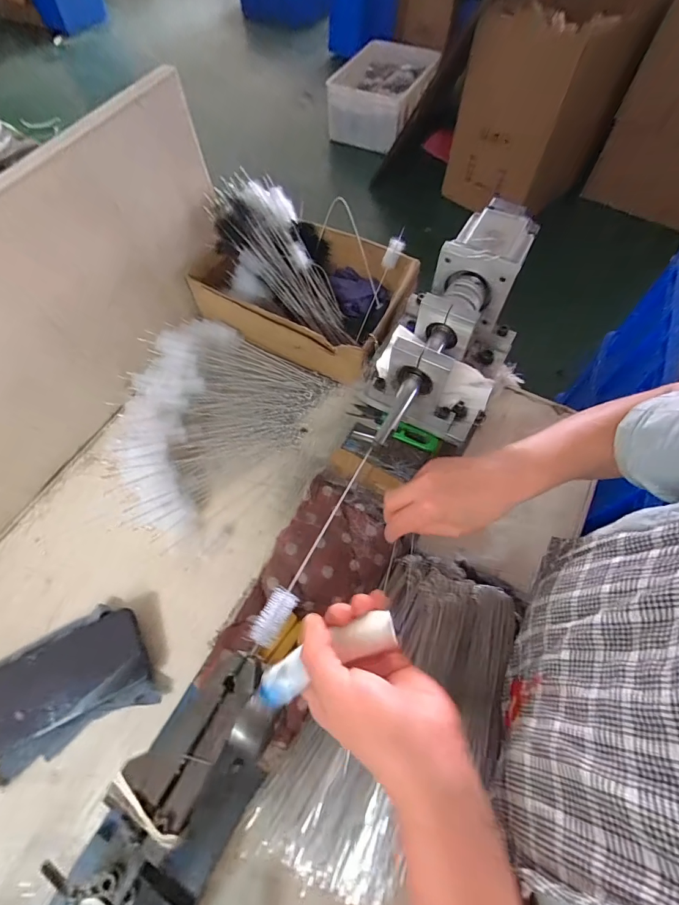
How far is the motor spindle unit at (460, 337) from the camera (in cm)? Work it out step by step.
Edges: (493, 199), (388, 437)
Real size ≈ 29.5 cm
Size in the image = sqrt((493 - 388)^2 + (437 - 199)^2) = 260 px
Focal length ≈ 400 px
Distance from the camera = focal length * real size / size in the image = 400 * 29.5 / 260 = 45.4 cm
